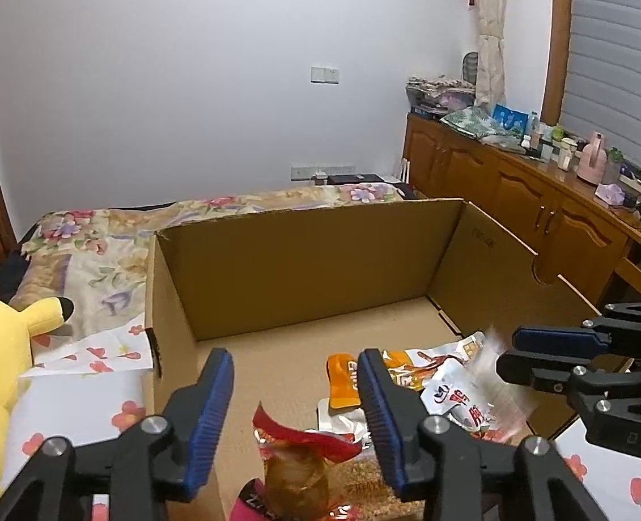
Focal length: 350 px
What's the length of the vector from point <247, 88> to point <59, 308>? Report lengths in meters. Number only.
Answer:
1.55
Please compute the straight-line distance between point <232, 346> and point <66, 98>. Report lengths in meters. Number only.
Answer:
1.83
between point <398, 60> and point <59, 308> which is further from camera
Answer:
point <398, 60>
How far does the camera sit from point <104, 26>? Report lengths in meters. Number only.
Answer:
1.19
